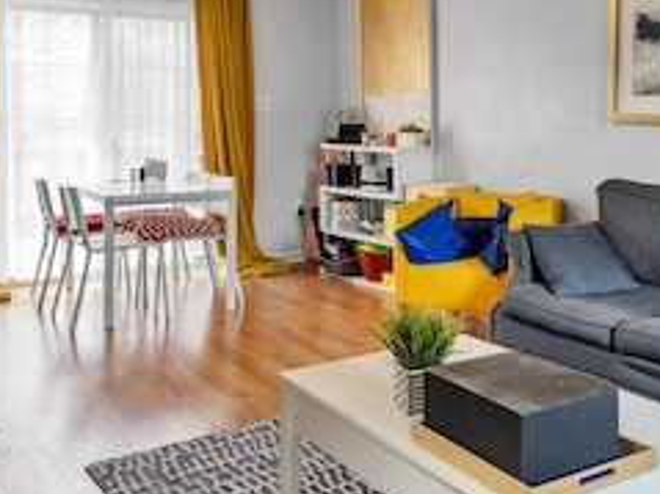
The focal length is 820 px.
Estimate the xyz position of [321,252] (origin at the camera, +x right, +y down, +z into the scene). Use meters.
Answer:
(-0.02, 0.01, 6.48)

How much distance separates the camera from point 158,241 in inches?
206

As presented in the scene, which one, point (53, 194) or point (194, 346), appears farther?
point (53, 194)

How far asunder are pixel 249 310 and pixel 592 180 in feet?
7.31

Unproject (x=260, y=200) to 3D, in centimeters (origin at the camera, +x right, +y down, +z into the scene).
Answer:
(-51, -41, 678)

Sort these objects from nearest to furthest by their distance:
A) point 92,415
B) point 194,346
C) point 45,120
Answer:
point 92,415
point 194,346
point 45,120

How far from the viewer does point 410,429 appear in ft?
6.85

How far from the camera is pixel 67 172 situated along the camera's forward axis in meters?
6.17

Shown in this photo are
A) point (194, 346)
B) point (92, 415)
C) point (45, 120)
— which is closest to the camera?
point (92, 415)

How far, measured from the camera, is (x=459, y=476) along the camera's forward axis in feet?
5.97

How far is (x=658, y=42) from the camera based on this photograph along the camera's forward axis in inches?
148

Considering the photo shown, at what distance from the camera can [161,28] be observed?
6205 mm

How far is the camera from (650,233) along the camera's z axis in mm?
3527

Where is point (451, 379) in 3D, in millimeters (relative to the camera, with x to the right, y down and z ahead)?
(288, 294, 1906)

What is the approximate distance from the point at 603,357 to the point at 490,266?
127 cm

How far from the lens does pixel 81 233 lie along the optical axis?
5.17 metres

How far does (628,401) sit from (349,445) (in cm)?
77

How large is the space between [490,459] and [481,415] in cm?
9

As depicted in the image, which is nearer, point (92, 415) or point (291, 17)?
point (92, 415)

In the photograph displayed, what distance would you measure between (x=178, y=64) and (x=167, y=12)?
396 mm

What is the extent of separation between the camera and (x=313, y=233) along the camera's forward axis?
21.7 ft

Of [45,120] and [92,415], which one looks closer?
[92,415]

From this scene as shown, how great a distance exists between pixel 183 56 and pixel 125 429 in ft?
11.7
